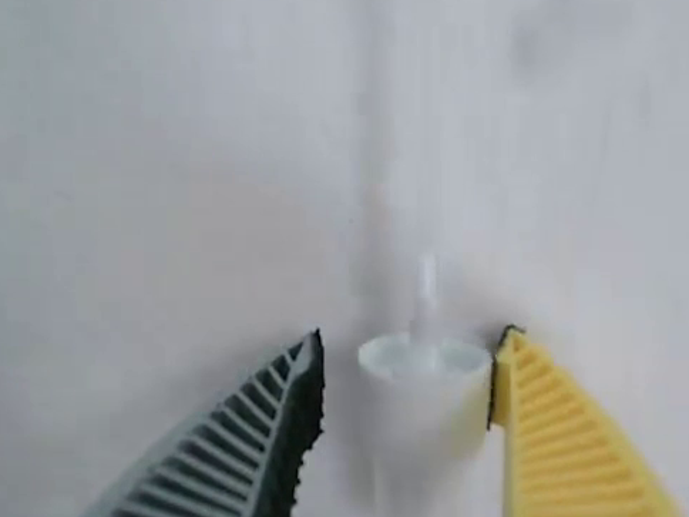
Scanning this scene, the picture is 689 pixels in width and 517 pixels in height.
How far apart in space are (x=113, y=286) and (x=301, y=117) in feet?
0.193

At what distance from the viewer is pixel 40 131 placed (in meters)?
0.146

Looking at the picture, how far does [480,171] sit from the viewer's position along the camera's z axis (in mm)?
136

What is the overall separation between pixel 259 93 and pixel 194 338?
2.27 inches

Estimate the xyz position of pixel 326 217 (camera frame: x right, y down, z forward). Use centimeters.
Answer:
(-0.4, -0.9, 14.2)

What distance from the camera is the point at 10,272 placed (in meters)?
0.153

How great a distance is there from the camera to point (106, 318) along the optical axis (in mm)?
152

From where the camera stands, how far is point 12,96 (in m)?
0.145

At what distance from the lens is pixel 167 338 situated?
151 millimetres

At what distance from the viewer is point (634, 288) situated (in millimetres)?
136

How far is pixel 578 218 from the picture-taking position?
13.5cm

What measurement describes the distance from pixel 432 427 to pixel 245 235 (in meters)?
0.058

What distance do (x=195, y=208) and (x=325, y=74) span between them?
0.042 metres

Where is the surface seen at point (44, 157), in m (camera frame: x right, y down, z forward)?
(-0.067, -0.023, 0.147)

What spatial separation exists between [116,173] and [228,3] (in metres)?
0.045

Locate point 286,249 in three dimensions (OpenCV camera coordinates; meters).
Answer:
(-0.013, -0.002, 0.144)

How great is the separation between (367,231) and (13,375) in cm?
9.2

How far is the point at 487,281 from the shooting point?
0.140 meters
